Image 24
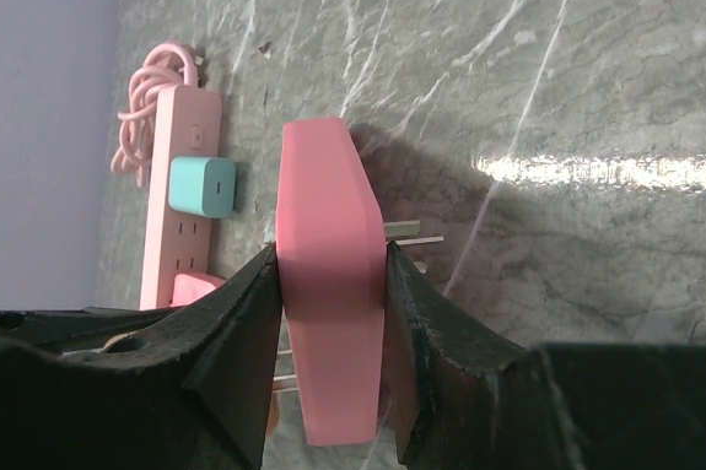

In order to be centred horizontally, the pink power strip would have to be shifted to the right.
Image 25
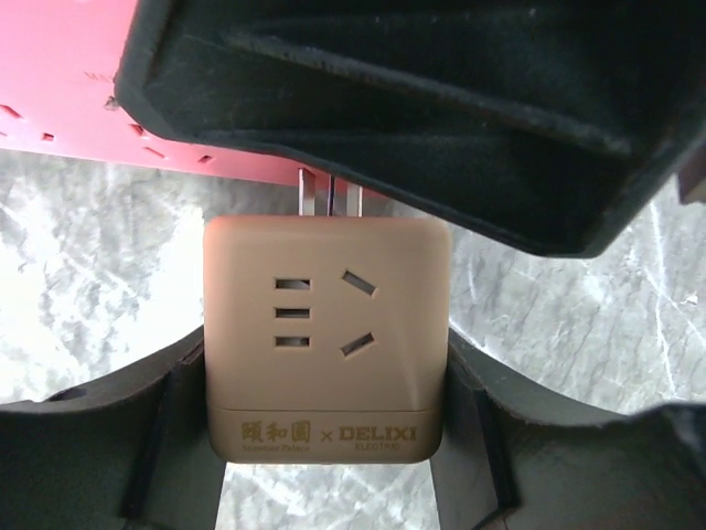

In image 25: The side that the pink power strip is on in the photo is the left.
